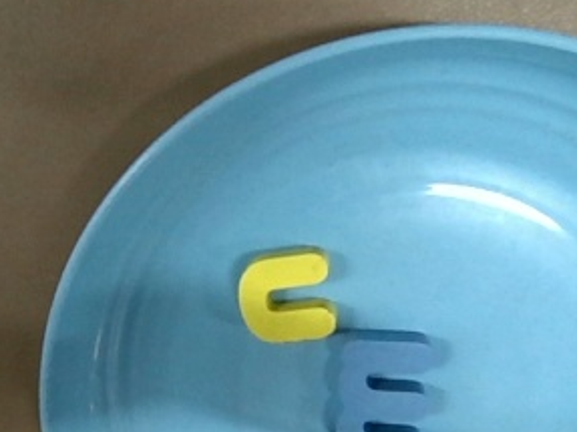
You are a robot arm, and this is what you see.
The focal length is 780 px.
For this image, determine the depth of the spot at pixel x=555, y=171. Use millimeters. No need to be exact. Digits only. 197
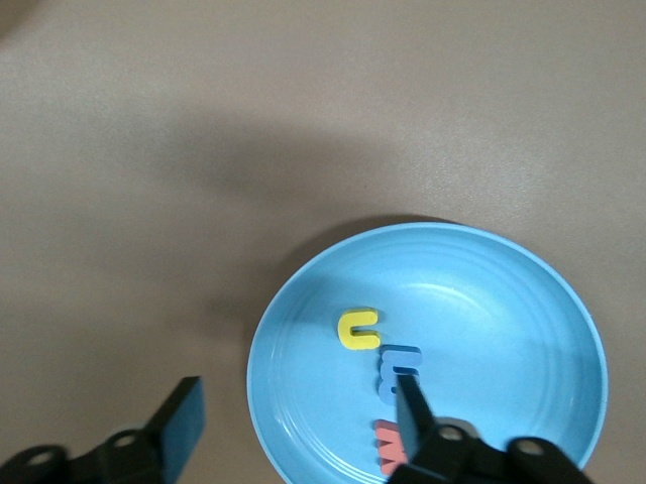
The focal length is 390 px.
For this image, determine the depth of the spot at pixel x=200, y=190. Use millimeters. No need to be exact. Digits only. 234
